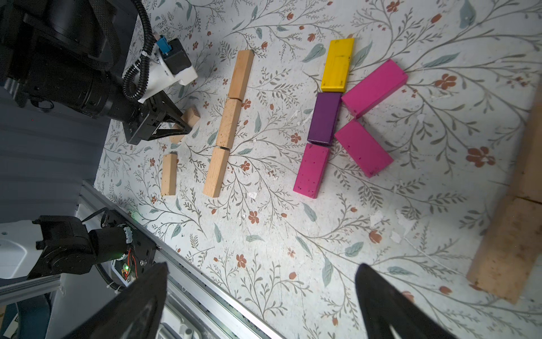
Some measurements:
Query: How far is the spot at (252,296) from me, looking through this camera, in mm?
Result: 269 millimeters or so.
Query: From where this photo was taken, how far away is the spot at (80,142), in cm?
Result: 54.1 centimeters or so.
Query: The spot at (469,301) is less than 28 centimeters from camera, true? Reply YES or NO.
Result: YES.
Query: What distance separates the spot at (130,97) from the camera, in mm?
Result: Looks like 251 millimeters.
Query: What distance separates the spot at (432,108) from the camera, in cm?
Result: The camera is 19.7 centimeters from the spot at (432,108).
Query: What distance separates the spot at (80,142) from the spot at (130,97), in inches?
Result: Best guess: 17.8 inches.
